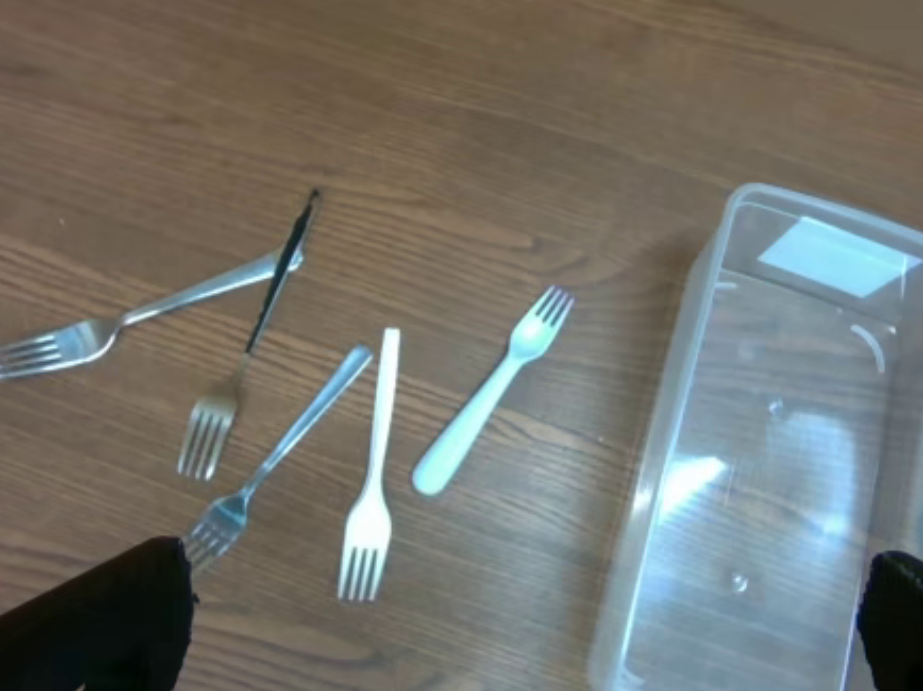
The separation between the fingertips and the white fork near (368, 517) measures 351 millimetres.
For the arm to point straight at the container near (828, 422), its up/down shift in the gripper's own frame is 195 millimetres down.
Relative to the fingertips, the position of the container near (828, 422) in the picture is higher.
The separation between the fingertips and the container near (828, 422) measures 436 millimetres.
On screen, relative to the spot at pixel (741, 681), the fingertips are higher.
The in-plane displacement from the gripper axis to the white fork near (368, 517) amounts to 98 millimetres to the left and 217 millimetres down.
